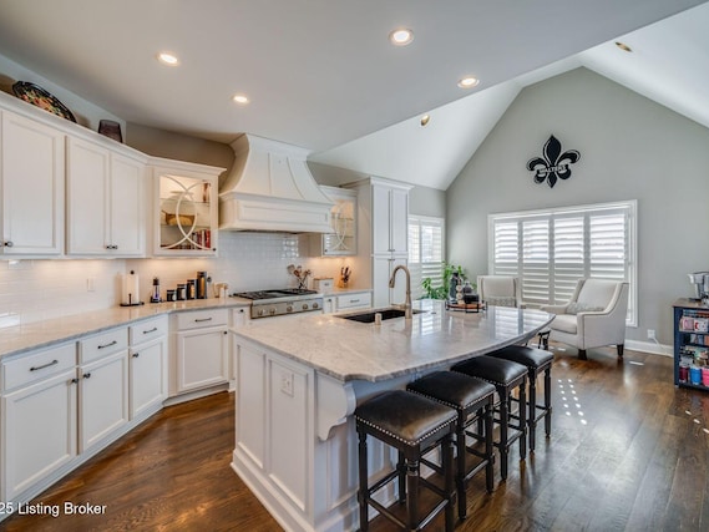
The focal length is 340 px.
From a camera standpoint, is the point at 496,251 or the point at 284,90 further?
the point at 496,251

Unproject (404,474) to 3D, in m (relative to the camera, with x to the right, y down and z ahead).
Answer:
(0.27, 1.12, 1.85)

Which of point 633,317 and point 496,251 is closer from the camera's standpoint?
point 633,317

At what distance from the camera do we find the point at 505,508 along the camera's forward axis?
1833 mm

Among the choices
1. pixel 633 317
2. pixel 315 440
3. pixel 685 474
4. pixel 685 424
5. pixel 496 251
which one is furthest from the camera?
pixel 496 251

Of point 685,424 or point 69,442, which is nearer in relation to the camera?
point 69,442

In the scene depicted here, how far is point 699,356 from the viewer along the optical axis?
11.0 ft

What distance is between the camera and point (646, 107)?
14.7ft

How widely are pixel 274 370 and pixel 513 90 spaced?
586 centimetres

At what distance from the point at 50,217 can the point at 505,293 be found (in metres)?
5.42

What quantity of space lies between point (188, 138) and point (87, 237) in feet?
5.40

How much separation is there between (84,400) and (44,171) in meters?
1.53

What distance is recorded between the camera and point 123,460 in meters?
2.38

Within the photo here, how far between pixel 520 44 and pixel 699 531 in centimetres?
284

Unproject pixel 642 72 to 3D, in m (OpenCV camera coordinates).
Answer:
(3.13, -2.10, 3.61)

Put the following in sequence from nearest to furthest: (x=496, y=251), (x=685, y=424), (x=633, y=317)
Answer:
(x=685, y=424) < (x=633, y=317) < (x=496, y=251)

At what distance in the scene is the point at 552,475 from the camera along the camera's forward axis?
2097mm

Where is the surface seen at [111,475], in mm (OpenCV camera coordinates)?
(-1529, 1321, 2223)

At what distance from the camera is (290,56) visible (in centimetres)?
231

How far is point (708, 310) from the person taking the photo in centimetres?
331

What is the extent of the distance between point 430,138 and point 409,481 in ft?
16.5

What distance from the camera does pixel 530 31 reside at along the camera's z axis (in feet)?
6.57

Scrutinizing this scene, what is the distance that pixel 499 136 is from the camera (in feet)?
19.6
